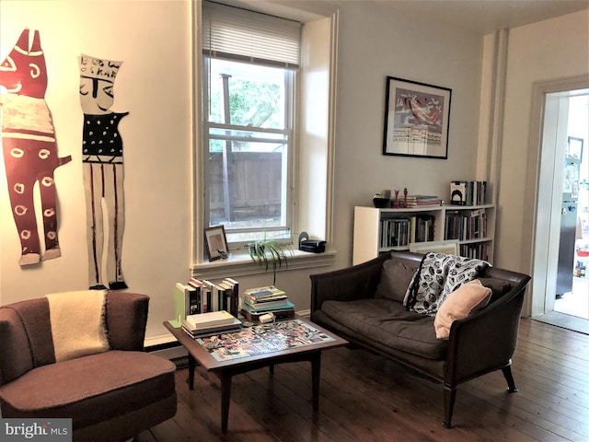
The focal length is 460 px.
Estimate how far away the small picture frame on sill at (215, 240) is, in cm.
336.9
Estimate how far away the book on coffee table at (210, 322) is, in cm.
254.7
